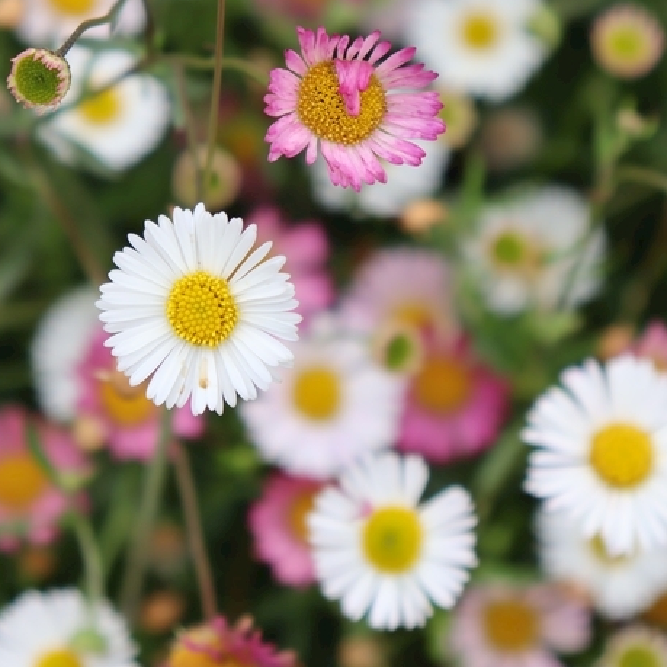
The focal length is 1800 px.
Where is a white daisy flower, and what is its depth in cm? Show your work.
Position in the image: (199, 311)
Edges: (159, 217), (240, 398)
Span in the image = sqrt((240 - 159)^2 + (398 - 217)^2) = 198 px
Actual span: about 2.0 cm
Depth = focal length * actual span / span in the image = 1800 * 2.0 / 198 = 18.2 cm
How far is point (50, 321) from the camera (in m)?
0.244
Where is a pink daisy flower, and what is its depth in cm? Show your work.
Position in the image: (352, 106)
Edges: (268, 93), (445, 127)
Span in the image = sqrt((445 - 268)^2 + (127 - 93)^2) = 180 px
Actual span: about 1.8 cm
Depth = focal length * actual span / span in the image = 1800 * 1.8 / 180 = 18.0 cm
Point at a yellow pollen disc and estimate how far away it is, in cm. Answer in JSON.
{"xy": [334, 109], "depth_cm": 17.8}
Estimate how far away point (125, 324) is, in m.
0.183
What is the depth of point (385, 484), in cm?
21.3
